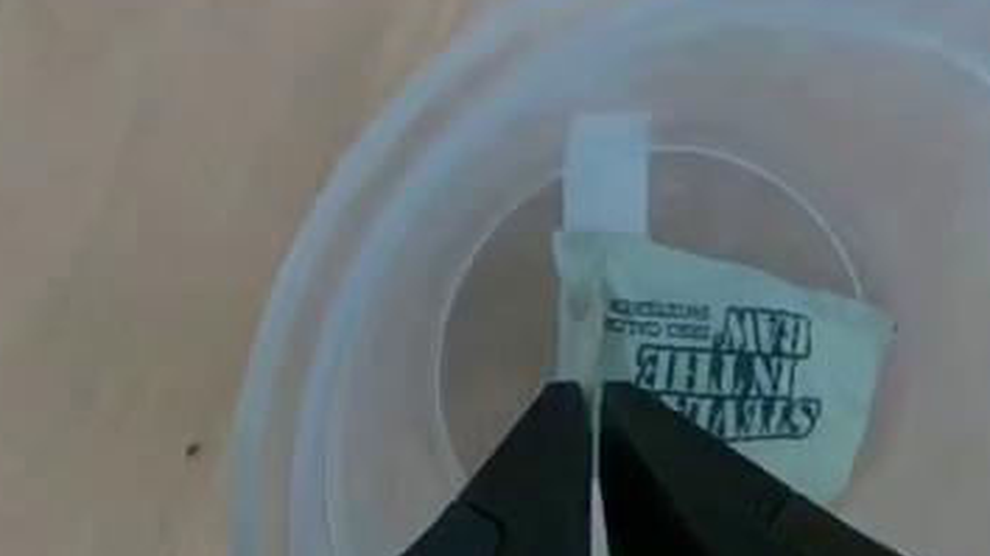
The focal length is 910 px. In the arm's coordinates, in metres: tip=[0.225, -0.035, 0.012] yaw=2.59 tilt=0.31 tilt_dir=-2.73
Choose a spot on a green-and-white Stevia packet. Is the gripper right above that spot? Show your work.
Green-and-white Stevia packet: at (725, 356)
Where the gripper would land: (545, 370)
Gap right in the image ≈ 0.025 m
Gap up in the image ≈ 0.002 m
Image right, in the arm's axes = (cos(yaw), sin(yaw)) = (cos(2.59), sin(2.59)) = (-0.852, 0.524)
Image up, in the arm's axes = (-sin(yaw), cos(yaw)) = (-0.524, -0.852)
Move = gap right · image right + gap up · image up = 0.025 · (-0.852, 0.524) + 0.002 · (-0.524, -0.852) = (-0.022, 0.011) m
Goal = tip + move = (0.225, -0.035) + (-0.022, 0.011) = (0.203, -0.024) m
Length of the move = √((-0.022)² + 0.011²) = 0.025 m
Lined up (within 0.02 m)? 0.025 ≥ 0.02, so no
